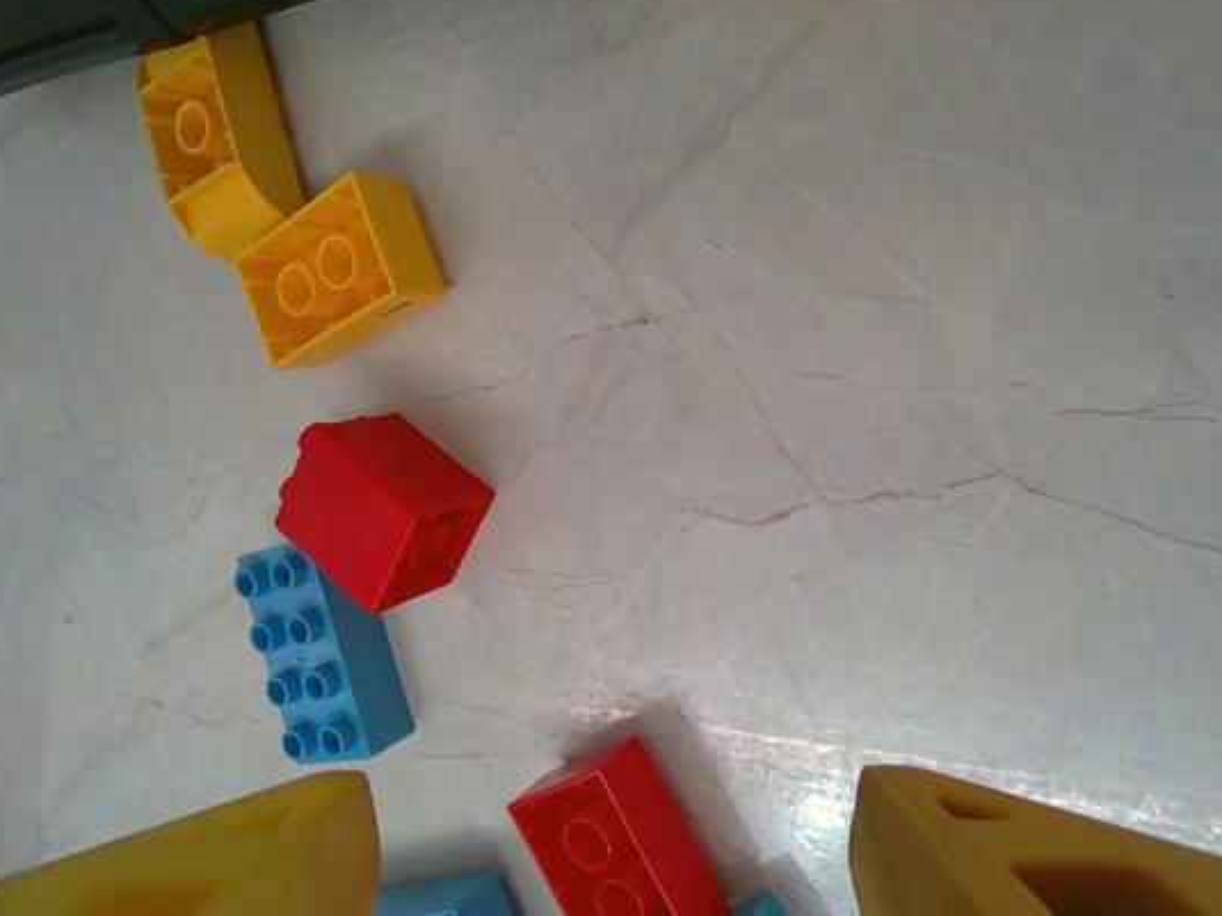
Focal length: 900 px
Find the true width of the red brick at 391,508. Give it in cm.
~5.2 centimetres
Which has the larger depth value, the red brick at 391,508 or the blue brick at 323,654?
the blue brick
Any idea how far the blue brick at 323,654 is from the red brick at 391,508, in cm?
~6.4 centimetres
